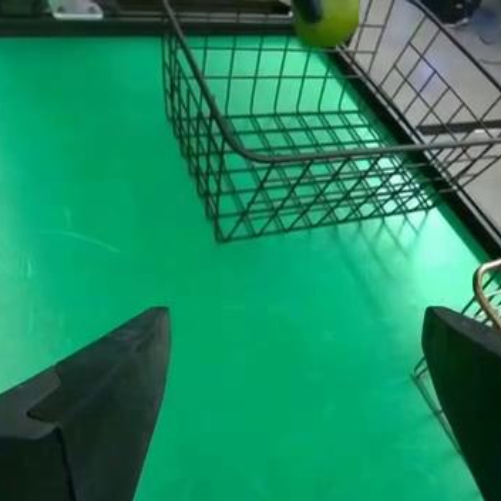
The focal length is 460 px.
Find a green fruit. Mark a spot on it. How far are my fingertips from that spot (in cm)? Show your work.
Where the fingertips would meet: at (311, 332), depth ≈ 10.9 cm
Green fruit: at (322, 34), depth ≈ 29.6 cm
Ahead = object depth − fingertip depth = 29.6 − 10.9 = 18.7 cm
Right of the fingertips ≈ 2.5 cm
Down from the fingertips ≈ -15.9 cm
Distance = √(ahead² + right² + down²) = √(18.7² + 2.5² + (-15.9)²) = 24.7 cm
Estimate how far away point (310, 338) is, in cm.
35.3
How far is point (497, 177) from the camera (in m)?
2.091
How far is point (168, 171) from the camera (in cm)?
41.3
